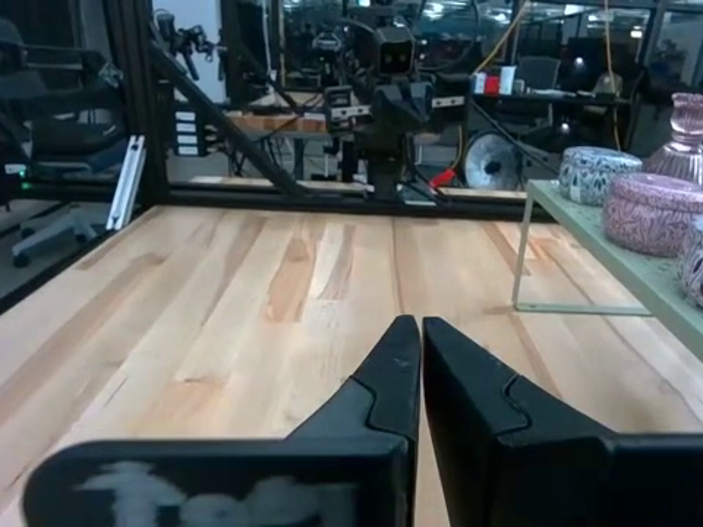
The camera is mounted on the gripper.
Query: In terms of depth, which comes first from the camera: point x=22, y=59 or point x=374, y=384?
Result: Point x=374, y=384
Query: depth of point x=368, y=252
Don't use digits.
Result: Sixty-two centimetres
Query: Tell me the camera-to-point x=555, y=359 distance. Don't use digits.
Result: Forty-one centimetres
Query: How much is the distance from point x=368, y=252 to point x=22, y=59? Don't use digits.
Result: Sixty-two centimetres
